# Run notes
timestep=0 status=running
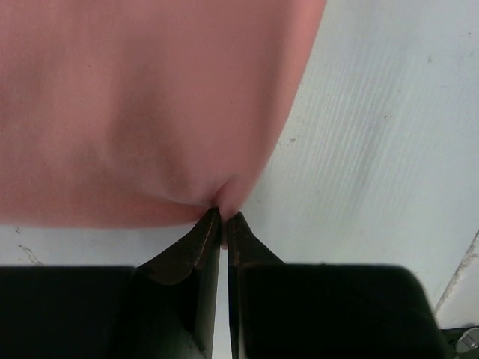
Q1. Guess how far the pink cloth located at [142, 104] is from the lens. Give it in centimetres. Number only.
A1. 12.3

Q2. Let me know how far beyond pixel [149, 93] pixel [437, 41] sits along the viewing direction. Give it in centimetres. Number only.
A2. 2.5

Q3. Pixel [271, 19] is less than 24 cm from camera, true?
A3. yes

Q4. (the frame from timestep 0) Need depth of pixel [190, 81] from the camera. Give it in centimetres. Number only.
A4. 12.4

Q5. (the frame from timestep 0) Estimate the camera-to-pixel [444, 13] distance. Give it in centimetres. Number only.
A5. 14.2

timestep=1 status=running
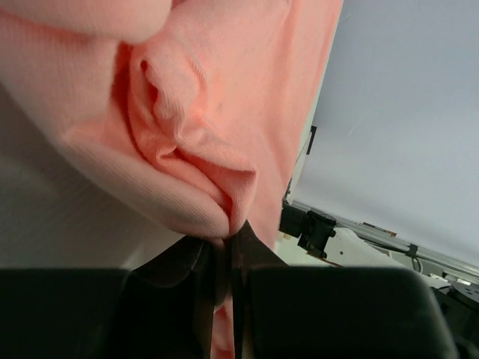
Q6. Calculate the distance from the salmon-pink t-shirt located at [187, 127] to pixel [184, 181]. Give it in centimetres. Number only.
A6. 1.9

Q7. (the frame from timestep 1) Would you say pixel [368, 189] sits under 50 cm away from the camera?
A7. no

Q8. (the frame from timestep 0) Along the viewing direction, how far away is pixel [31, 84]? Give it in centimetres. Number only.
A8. 11.2

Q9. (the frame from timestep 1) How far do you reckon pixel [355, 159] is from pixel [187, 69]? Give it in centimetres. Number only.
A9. 81.5

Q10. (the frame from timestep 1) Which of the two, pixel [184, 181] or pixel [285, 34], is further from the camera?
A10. pixel [285, 34]

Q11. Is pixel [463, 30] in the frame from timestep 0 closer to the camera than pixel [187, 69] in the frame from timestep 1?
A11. no

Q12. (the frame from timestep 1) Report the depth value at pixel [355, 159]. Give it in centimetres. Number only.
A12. 82.8

